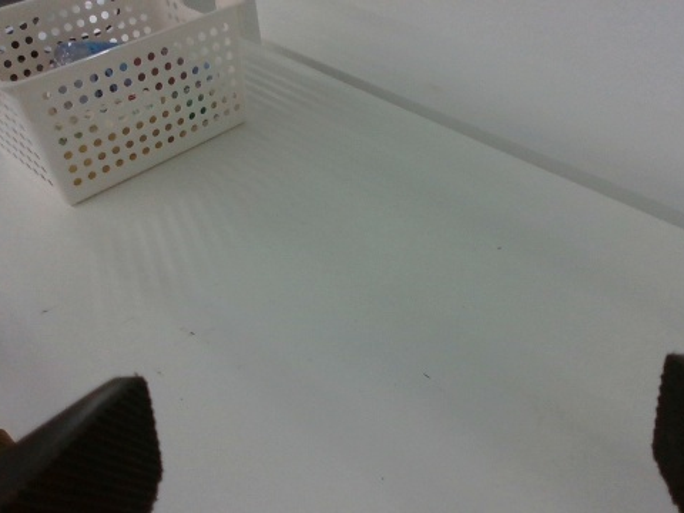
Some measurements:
Looking through the camera, the surface at (x=185, y=468) is about 17.2 inches away.
Seen from the camera, the surface at (x=168, y=456) lies at a depth of 17.5 inches.
The range from the camera to the surface at (x=234, y=441) is 17.7 inches.
